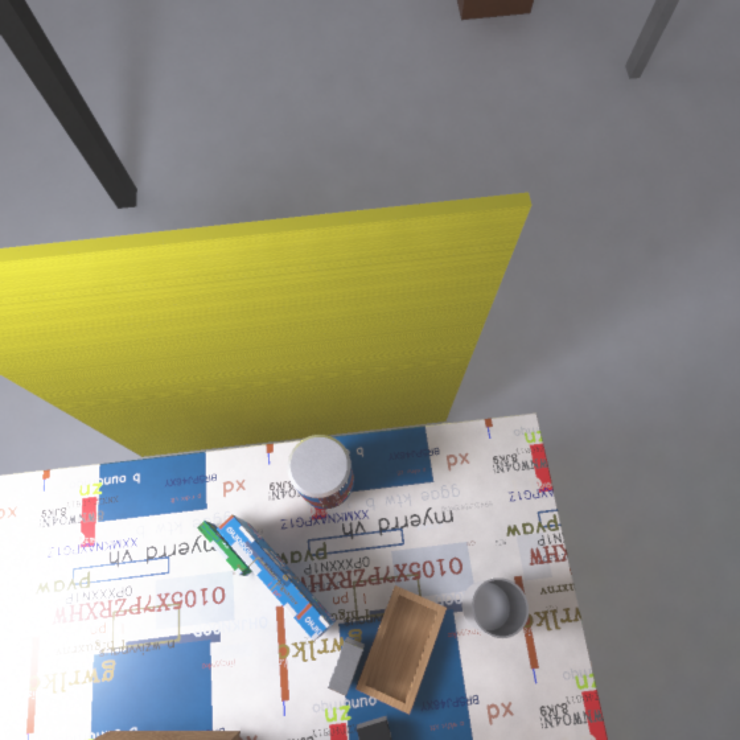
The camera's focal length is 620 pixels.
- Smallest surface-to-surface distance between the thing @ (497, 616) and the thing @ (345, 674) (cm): 12.6 cm
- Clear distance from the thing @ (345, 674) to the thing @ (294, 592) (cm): 2.2 cm
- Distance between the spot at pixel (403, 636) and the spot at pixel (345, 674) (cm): 9.5 cm
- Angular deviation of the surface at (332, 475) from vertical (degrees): 90°
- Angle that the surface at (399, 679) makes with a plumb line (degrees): 90°
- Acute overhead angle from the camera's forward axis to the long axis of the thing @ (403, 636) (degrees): 24°
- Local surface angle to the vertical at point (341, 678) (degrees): 90°
